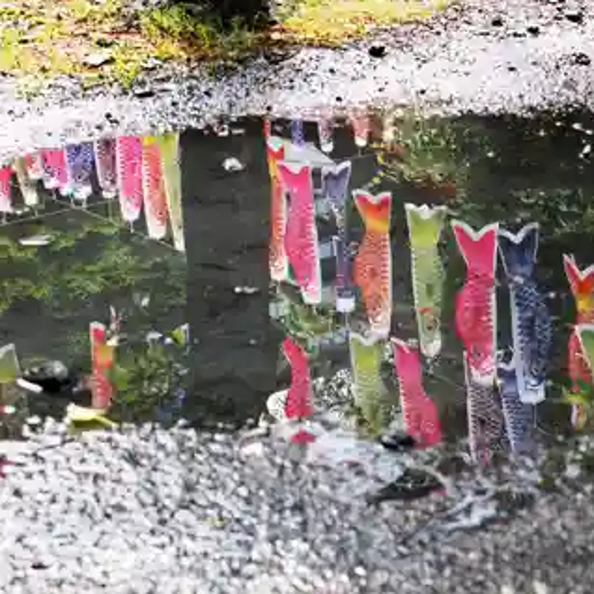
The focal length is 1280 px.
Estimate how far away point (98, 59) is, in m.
4.980
